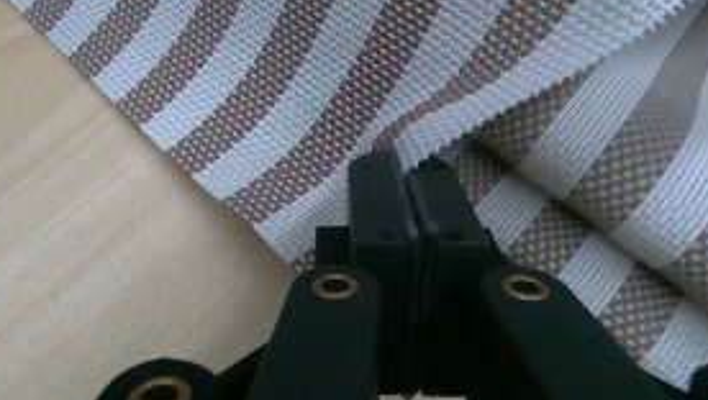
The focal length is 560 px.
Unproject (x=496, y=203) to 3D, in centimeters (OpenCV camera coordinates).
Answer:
(3.0, 0.1, 11.9)

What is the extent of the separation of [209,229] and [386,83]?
0.178ft

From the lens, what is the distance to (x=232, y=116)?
5.07 inches

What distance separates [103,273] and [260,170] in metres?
0.044

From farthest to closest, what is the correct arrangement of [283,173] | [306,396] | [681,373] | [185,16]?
1. [185,16]
2. [283,173]
3. [681,373]
4. [306,396]

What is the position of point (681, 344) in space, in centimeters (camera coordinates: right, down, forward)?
(5.7, 2.5, 10.0)

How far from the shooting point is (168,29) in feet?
0.472

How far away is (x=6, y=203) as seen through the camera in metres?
0.133

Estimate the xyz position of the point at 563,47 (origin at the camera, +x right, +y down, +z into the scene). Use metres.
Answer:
(0.035, -0.026, 0.093)

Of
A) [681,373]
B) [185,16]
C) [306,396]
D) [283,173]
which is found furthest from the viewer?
[185,16]

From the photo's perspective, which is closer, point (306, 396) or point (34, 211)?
point (306, 396)

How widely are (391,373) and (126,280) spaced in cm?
7.4

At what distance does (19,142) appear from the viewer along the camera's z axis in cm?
14.0

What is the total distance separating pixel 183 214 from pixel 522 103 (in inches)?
3.23

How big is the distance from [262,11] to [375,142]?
4.5 cm

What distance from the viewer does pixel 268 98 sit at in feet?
0.424

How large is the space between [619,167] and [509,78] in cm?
3.4

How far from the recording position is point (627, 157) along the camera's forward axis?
11.3 cm

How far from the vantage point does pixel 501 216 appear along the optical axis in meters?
0.117

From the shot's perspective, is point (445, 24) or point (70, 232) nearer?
point (445, 24)

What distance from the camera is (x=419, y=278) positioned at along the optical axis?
0.082 m

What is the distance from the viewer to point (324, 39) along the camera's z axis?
0.404 ft

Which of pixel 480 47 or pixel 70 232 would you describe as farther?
pixel 70 232
